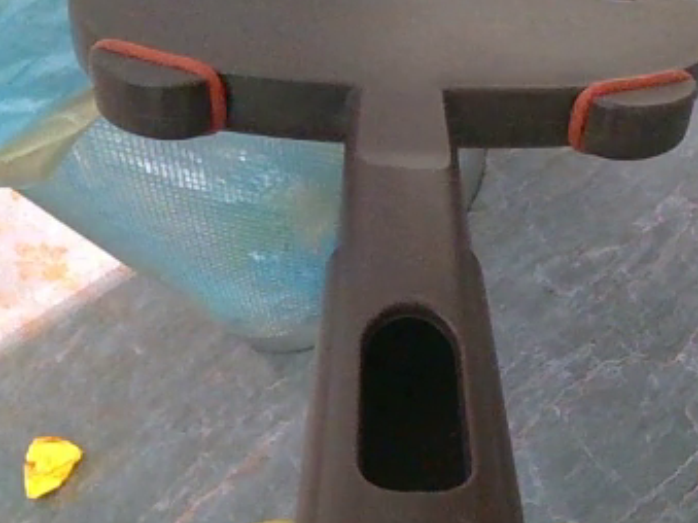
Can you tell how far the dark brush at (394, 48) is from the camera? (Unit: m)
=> It's about 0.164 meters away.
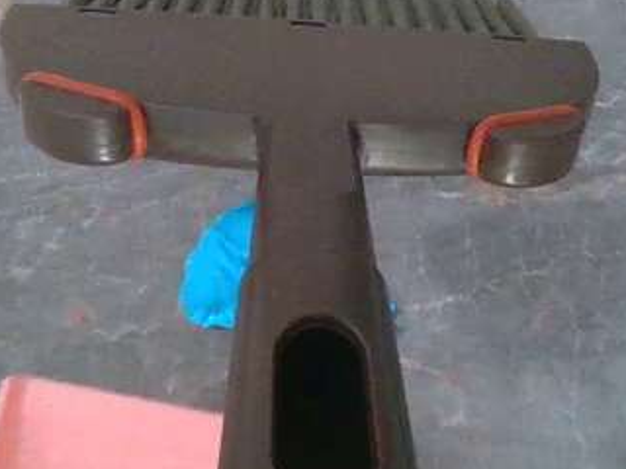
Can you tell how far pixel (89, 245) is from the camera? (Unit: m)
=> It's about 0.449 meters away.
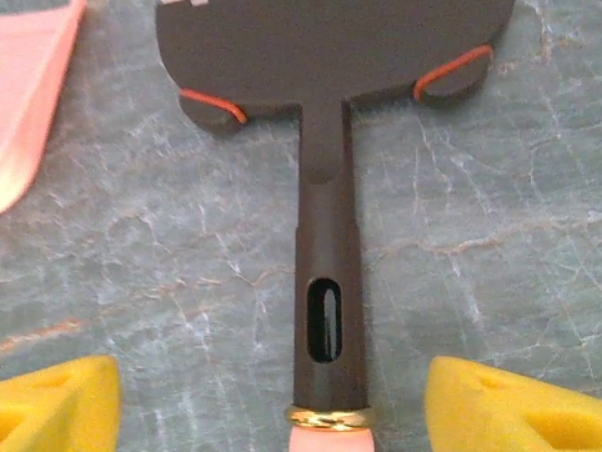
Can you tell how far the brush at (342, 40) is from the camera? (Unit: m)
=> It's about 0.187 meters away.
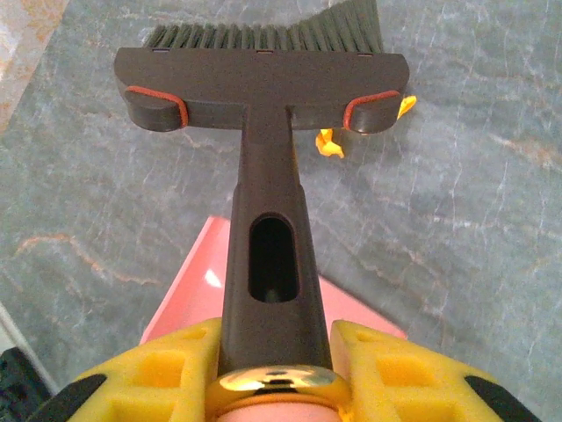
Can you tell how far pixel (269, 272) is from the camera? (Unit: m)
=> It's about 0.088 meters away.
